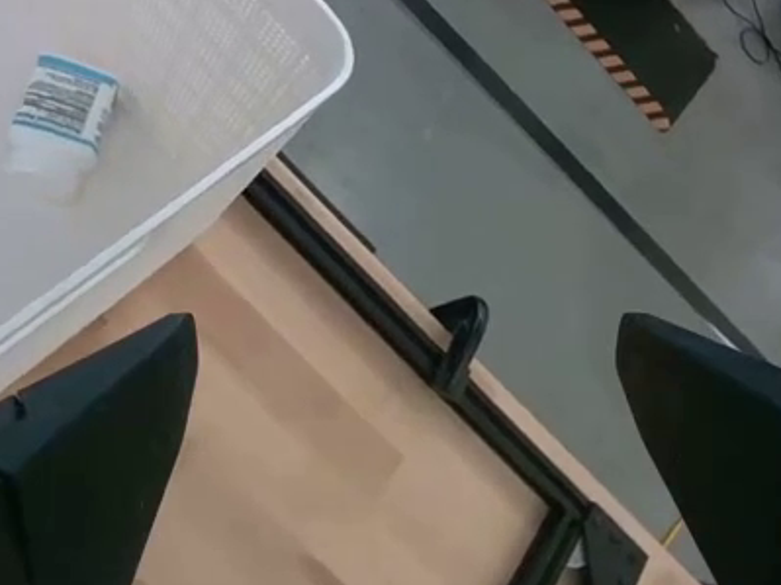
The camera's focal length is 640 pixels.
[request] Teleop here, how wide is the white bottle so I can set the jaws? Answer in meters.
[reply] 0.047
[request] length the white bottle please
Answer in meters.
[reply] 0.081
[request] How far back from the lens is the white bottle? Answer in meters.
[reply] 0.373
